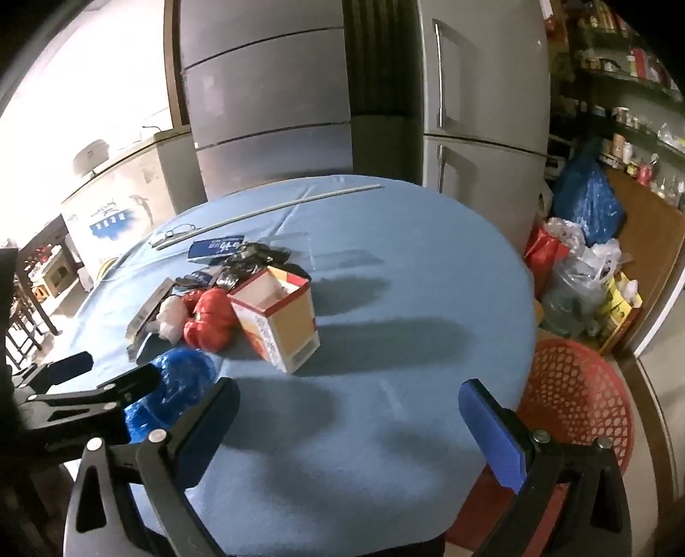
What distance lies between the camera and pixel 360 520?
138 millimetres

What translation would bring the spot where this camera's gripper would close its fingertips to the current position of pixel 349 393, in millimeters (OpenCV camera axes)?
(2, 47, 91)

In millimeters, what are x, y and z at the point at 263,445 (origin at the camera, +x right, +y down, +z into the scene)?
(-67, 119, 181)

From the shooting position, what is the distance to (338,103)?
2.080 feet

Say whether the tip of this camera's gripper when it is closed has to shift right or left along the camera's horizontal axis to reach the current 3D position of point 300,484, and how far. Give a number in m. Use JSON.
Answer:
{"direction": "left", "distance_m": 0.035}

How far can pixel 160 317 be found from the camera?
232 mm

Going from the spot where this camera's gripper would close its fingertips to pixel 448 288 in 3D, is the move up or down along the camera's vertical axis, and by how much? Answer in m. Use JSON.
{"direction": "up", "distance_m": 0.047}

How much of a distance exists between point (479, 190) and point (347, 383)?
924mm

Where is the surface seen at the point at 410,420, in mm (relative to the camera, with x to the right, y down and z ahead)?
(53, 101, 196)

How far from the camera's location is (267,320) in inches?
6.92

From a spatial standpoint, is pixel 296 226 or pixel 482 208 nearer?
pixel 296 226

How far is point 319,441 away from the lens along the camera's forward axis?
0.186m

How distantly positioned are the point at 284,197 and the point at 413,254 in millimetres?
271

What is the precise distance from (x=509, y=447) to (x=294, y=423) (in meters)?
0.173

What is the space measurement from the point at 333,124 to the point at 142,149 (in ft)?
2.472

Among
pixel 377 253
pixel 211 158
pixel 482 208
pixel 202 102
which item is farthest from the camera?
pixel 482 208

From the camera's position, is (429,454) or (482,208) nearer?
(429,454)

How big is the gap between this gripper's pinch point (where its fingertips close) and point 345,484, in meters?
0.105

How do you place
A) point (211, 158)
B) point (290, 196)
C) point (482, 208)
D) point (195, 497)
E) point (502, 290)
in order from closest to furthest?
point (195, 497) < point (502, 290) < point (290, 196) < point (211, 158) < point (482, 208)

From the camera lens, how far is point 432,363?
0.235 meters

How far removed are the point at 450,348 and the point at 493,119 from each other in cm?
87.9

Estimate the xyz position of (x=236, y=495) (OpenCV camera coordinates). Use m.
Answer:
(-0.084, 0.152, 0.147)

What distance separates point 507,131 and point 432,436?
39.30 inches

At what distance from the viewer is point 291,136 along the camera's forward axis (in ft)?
2.296

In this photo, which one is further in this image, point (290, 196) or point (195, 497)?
point (290, 196)

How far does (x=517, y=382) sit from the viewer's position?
0.205m

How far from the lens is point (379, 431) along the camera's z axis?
19.1cm
